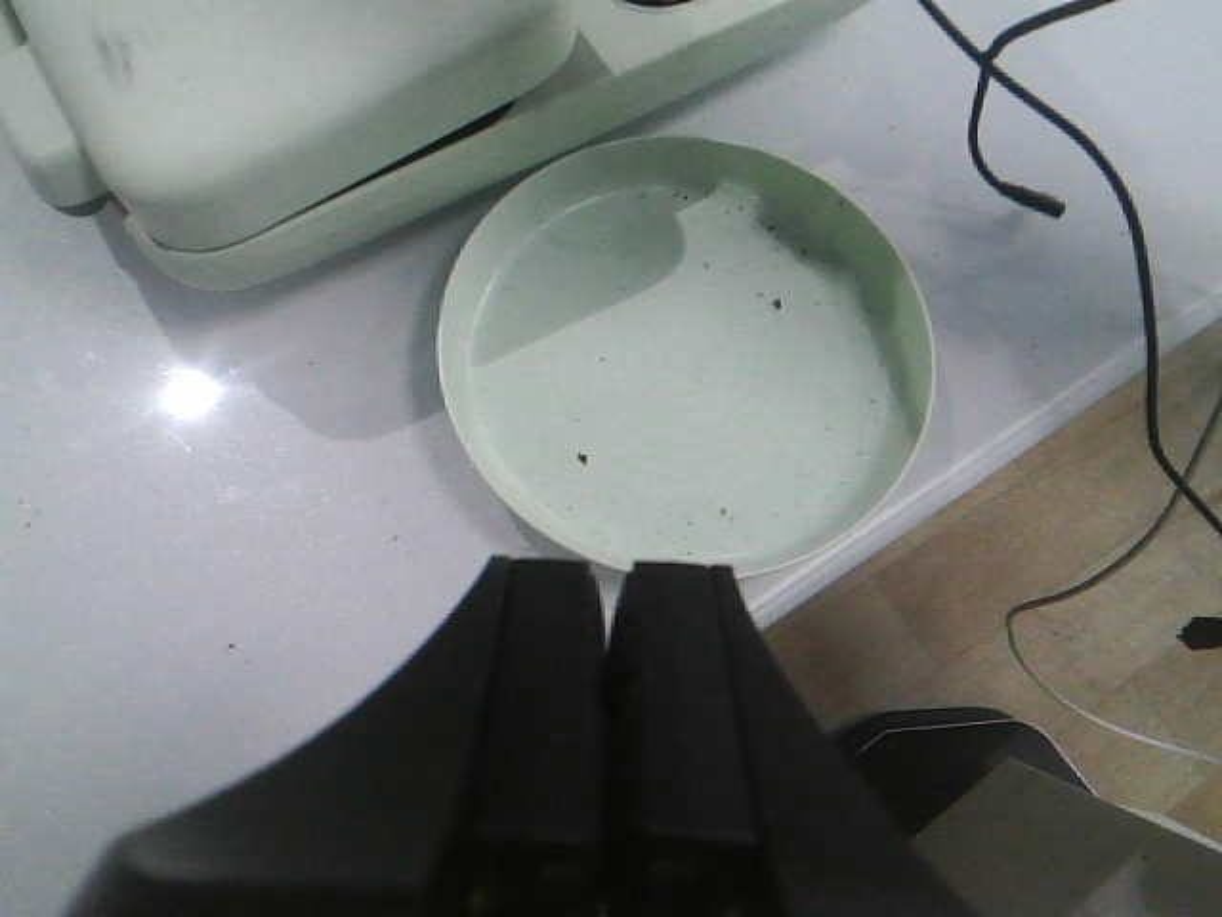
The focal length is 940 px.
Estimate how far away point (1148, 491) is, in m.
1.168
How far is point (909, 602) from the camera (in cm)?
109.8
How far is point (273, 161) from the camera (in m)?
0.291
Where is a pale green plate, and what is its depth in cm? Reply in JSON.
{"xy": [684, 342], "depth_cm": 37.4}
